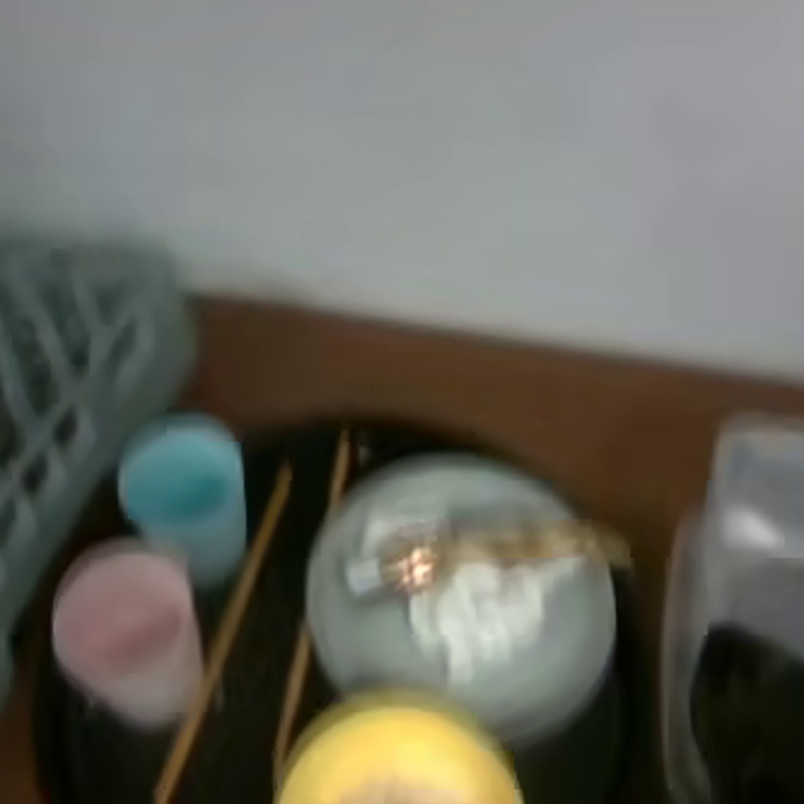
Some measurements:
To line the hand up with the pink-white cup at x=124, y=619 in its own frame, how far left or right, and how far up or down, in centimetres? Left by 10.9 centimetres, then down by 23.9 centimetres.
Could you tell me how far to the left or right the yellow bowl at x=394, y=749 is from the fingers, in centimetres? Right by 4.1 centimetres.
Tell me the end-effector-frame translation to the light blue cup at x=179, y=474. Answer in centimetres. Left by 9.0 centimetres, then down by 20.1 centimetres, then forward by 36.4 centimetres.
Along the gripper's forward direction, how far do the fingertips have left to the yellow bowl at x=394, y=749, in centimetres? 22.3 centimetres.
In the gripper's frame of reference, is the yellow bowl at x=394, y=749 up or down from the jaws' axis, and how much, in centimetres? Down by 28.4 centimetres.
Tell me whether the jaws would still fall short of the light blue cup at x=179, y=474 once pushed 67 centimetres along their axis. No.
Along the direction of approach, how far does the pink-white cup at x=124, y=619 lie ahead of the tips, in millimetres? 271 millimetres.
